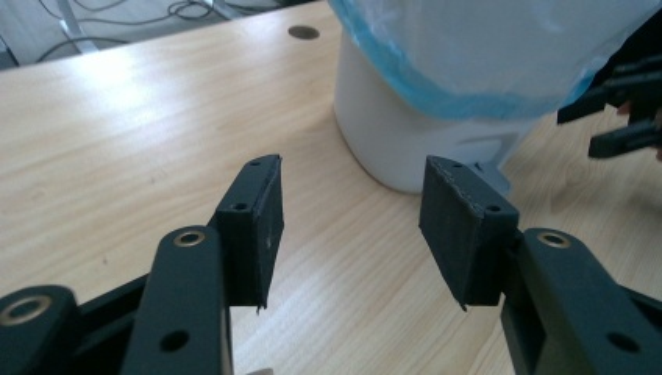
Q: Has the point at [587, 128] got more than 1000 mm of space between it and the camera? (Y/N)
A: N.
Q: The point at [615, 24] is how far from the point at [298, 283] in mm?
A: Approx. 248 mm.
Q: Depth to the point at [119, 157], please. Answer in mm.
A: Approx. 301 mm.
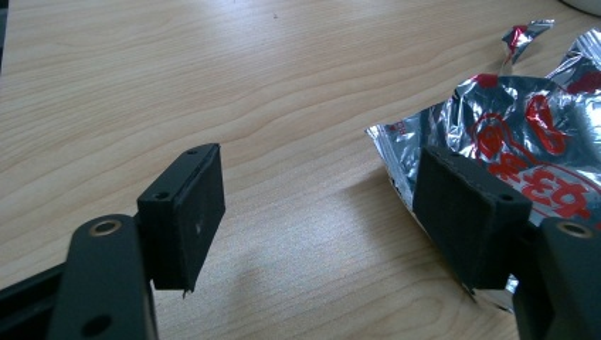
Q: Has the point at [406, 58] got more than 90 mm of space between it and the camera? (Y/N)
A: Y.
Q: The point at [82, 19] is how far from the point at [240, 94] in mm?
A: Approx. 144 mm.
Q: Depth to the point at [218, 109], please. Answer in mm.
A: Approx. 176 mm.
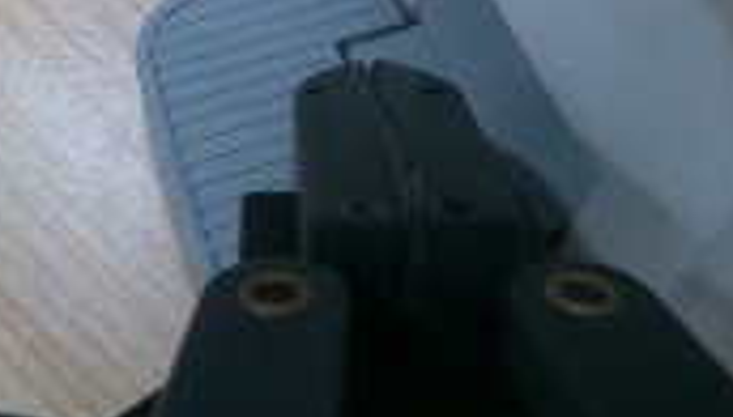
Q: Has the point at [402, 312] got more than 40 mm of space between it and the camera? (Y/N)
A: Y.
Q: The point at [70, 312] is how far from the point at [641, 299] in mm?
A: Approx. 73 mm.
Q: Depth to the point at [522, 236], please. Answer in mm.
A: Approx. 80 mm.
